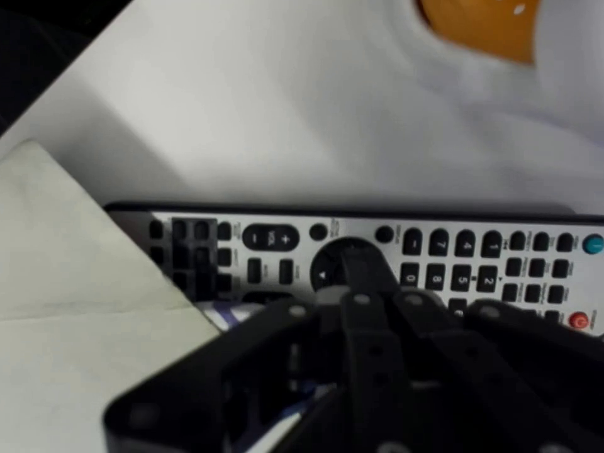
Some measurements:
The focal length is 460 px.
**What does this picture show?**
A black gripper is over a silver remote control with black buttons on a pale surface, with a cream-colored sheet-like item at the left and a blurry white and orange object at the top right.

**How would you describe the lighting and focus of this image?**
Dim and slightly blurry

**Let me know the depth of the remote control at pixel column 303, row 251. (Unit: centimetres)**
Somewhere near 17.9 centimeters.

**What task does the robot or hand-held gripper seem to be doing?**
Reaching for a remote control

